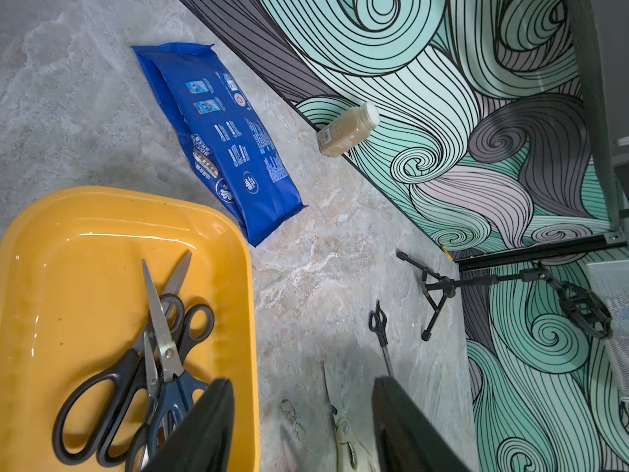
The spot at (363, 28) has a depth from the camera of 39 cm.
Between the spot at (184, 60) and the spot at (206, 20), the nearer to the camera turns out to be the spot at (184, 60).
The camera depth at the spot at (432, 69) is 43 cm.
Seen from the camera, the spot at (115, 286) lies at a depth of 22 cm.
The spot at (206, 20) lies at a distance from the spot at (242, 418) of about 48 cm.
